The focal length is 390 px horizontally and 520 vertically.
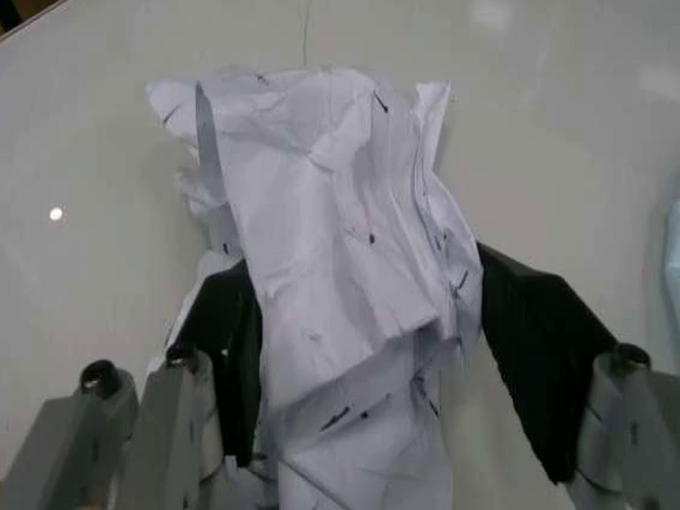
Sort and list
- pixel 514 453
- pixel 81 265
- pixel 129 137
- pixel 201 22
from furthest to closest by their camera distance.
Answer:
pixel 201 22 → pixel 129 137 → pixel 81 265 → pixel 514 453

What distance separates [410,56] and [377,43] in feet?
0.068

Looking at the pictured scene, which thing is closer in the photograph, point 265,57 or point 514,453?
point 514,453

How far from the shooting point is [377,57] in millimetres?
219

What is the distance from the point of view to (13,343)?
13.6cm

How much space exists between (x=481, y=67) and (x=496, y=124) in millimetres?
36

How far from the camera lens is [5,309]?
14.3cm

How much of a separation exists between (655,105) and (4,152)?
1.079 feet

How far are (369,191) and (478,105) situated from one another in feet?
0.339

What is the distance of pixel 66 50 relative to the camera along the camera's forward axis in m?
0.217

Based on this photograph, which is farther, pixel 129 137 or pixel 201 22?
pixel 201 22

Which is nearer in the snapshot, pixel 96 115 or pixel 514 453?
pixel 514 453

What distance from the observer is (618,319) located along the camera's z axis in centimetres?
14.6

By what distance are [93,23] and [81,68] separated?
0.035 metres

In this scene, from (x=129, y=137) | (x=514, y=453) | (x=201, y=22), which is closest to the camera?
(x=514, y=453)

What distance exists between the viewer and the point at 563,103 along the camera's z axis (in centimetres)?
20.4

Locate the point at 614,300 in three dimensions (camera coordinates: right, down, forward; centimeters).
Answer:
(10.6, 1.3, 14.9)

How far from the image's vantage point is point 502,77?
21.3 centimetres

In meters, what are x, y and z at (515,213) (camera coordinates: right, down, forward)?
(0.076, -0.014, 0.169)

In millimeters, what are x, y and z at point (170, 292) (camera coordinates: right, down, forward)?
(-66, 11, 147)

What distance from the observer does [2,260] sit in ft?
0.500

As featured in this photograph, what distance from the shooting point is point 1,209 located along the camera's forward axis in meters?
0.164

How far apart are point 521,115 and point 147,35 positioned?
0.698 ft
